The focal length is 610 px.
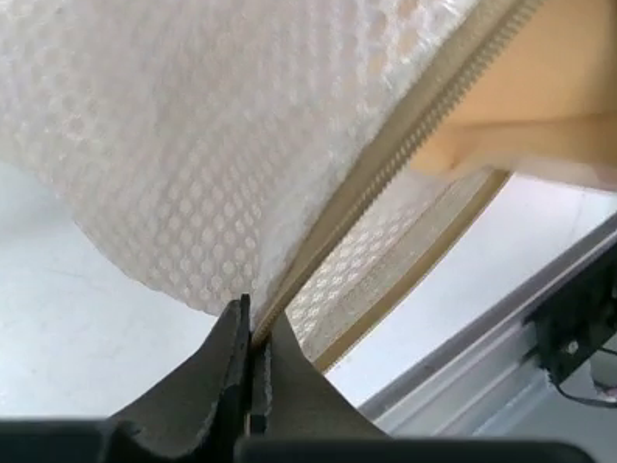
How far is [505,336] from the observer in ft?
1.407

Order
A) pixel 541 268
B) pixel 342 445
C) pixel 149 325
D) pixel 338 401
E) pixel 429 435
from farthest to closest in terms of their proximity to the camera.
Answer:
pixel 541 268 → pixel 429 435 → pixel 149 325 → pixel 338 401 → pixel 342 445

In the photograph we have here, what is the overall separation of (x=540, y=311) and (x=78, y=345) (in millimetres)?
325

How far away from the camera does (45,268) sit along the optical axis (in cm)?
24.0

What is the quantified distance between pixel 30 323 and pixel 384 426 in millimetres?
224

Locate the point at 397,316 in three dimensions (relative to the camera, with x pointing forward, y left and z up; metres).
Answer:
(0.363, -0.052, -0.050)

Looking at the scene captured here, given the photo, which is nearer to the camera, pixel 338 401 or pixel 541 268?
pixel 338 401

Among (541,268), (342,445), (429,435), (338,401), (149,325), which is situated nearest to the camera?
(342,445)

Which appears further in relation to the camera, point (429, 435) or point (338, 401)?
point (429, 435)

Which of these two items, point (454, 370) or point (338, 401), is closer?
point (338, 401)

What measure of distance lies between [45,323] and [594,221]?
0.397 metres

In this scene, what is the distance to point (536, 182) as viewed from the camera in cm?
41.5

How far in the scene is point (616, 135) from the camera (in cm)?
17.7

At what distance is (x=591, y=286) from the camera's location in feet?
1.516

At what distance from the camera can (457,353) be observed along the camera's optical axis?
0.403 m

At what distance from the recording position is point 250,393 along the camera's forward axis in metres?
0.095

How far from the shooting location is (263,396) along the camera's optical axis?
0.293ft

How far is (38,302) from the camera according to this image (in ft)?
0.790

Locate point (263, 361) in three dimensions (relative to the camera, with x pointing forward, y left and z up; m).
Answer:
(0.106, 0.008, -0.023)

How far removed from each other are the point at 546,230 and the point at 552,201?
0.069 feet

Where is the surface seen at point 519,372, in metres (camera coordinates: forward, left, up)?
(0.447, -0.154, -0.103)

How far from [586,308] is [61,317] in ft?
1.251
